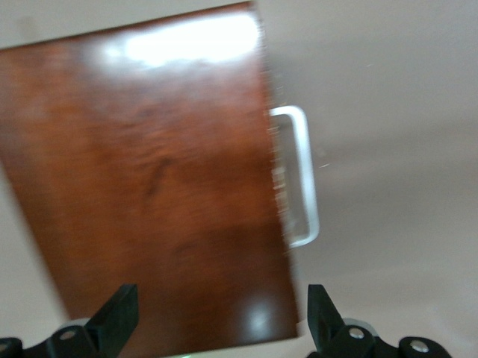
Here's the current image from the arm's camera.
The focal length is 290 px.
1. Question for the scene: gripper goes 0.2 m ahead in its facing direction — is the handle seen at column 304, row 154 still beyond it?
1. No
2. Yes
2.
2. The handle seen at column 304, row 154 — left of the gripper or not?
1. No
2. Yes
1.
